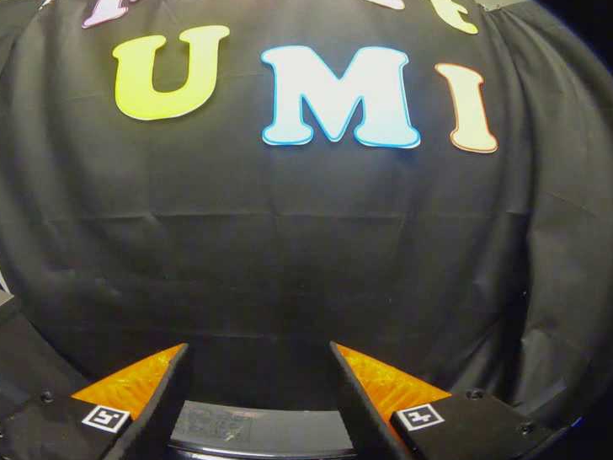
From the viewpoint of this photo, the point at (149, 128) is 55.4 cm away.
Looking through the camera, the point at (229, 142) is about 58.8 cm away.
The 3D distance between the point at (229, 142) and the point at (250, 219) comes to 21.3 cm.
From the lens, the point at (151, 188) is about 59.2 cm away.
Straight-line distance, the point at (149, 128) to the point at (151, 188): 17.6 cm.
